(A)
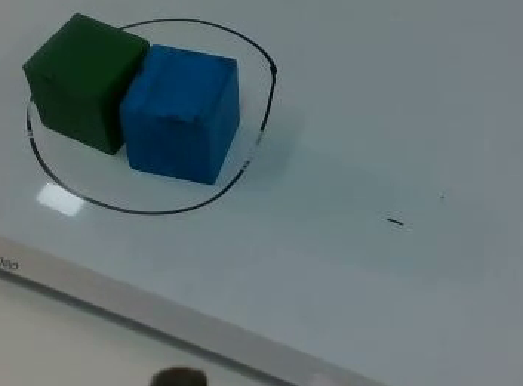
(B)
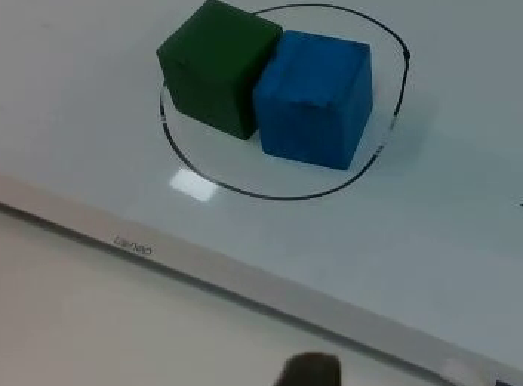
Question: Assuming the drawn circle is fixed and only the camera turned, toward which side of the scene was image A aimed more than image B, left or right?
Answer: right

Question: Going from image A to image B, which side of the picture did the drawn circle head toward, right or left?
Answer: right

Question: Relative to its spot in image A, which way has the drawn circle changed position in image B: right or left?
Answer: right

